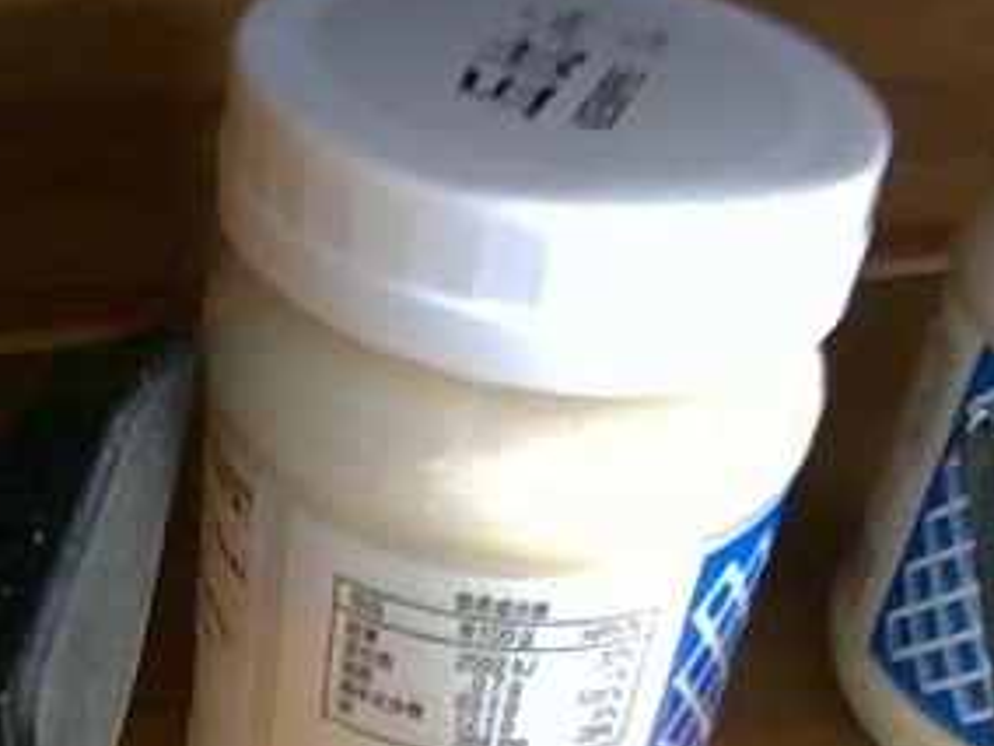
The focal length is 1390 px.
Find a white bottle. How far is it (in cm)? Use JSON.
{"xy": [551, 208], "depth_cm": 10.3}
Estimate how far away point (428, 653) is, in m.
0.12
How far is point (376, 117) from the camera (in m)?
0.11
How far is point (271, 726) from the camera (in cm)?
13.6
